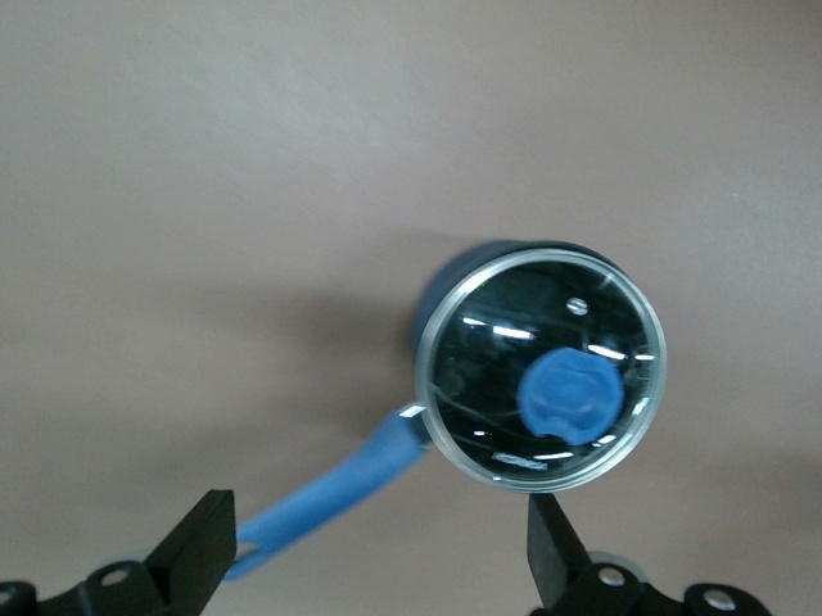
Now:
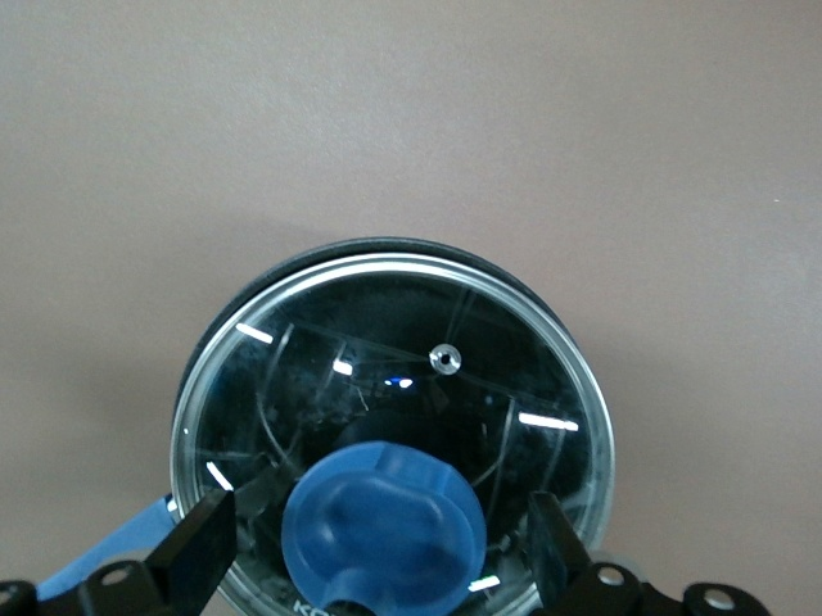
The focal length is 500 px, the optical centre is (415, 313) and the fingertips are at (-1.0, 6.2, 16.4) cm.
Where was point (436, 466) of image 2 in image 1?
[591, 357]
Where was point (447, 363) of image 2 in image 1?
[579, 308]
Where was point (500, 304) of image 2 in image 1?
[601, 274]
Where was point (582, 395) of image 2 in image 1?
[645, 321]
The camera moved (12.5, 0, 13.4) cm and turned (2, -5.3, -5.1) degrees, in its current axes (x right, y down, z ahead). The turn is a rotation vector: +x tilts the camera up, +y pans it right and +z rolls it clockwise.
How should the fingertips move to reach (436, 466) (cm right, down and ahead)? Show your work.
Match in image 1: (591, 357)
Lens distortion: small
Corrected for the turn = (591, 357) rotated by (-2, 5.3, 5.1) degrees = (640, 395)
Disparity in x = 640 − 436 = 204 px
Pixels from centre = 640 − 415 = 225 px
Depth = (focal length × move right − pixels from centre × move ahead) ÷ disparity = (500 × 12.5 − 225 × 13.4) ÷ 204 = (6250 − 3015) ÷ 204 = 3235 ÷ 204 = 15.9 cm
Right of the camera = (x − centre x) × depth ÷ focal length = (436 − 415) × 15.9 ÷ 500 = 0.7 cm
Down from the camera = (y − centre y) × depth ÷ focal length = (466 − 313) × 15.9 ÷ 500 = 4.9 cm
Offset = (right, down, depth) − fingertips = (0.7, 4.9, 15.9) − (-1.0, 6.2, 16.4) = (1.7, -1.3, -0.5) cm
Would closing now pinch that exact spot? maybe
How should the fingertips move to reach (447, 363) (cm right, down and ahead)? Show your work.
Match in image 1: (579, 308)
Lens distortion: small
Corrected for the turn = (579, 308) rotated by (-2, 5.3, 5.1) degrees = (631, 343)
Disparity in x = 631 − 447 = 184 px
Pixels from centre = 631 − 415 = 216 px
Depth = (focal length × move right − pixels from centre × move ahead) ÷ disparity = (500 × 12.5 − 216 × 13.4) ÷ 184 = (6250 − 2894.4) ÷ 184 = 3355.6 ÷ 184 = 18.2 cm
Right of the camera = (x − centre x) × depth ÷ focal length = (447 − 415) × 18.2 ÷ 500 = 1.2 cm
Down from the camera = (y − centre y) × depth ÷ focal length = (363 − 313) × 18.2 ÷ 500 = 1.8 cm
Offset = (right, down, depth) − fingertips = (1.2, 1.8, 18.2) − (-1.0, 6.2, 16.4) = (2.2, -4.4, 1.8) cm
Would closing now pinch that exact spot? no
